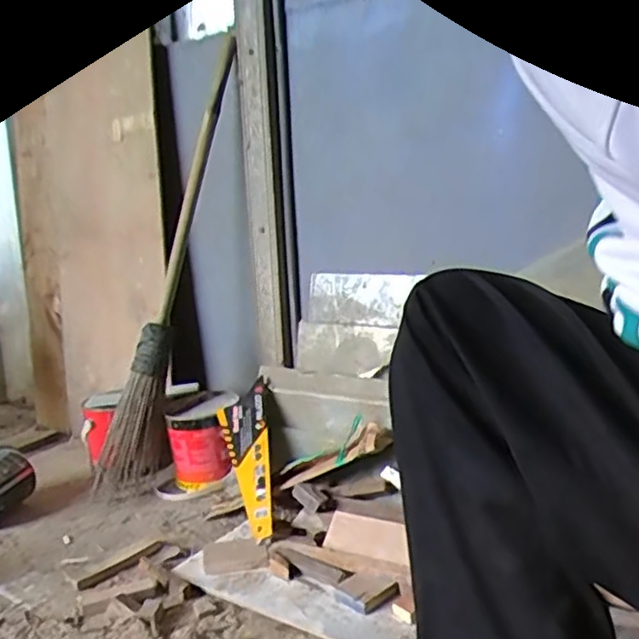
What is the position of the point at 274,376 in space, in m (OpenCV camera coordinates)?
(-0.090, 0.114, 1.287)

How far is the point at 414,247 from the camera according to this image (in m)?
1.253

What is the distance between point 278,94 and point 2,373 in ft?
5.091

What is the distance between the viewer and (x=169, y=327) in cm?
132.6

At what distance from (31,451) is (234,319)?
61.8cm

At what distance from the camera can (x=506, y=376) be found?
1.611ft

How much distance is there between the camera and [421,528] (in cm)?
54.6

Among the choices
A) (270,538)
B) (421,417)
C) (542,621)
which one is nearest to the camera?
(542,621)

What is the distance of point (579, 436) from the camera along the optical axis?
1.481 ft

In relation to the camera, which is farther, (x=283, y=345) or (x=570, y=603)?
(x=283, y=345)

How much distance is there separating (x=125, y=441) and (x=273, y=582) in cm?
45.1

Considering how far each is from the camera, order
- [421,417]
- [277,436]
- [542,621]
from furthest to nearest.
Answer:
[277,436] → [421,417] → [542,621]

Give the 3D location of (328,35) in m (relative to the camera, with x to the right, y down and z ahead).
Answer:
(0.017, -0.540, 1.220)

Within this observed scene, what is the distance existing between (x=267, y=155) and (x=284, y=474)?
630mm

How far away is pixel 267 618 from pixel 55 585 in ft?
1.129

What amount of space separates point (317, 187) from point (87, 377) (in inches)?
31.82

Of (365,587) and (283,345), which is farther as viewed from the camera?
(283,345)

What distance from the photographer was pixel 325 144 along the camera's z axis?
1249 millimetres

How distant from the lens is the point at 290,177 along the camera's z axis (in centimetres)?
128.7

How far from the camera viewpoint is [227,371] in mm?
1483

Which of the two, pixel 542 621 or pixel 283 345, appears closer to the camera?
pixel 542 621

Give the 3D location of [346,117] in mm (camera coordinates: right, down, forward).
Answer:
(51, -387, 1228)

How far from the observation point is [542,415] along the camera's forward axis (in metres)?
0.469
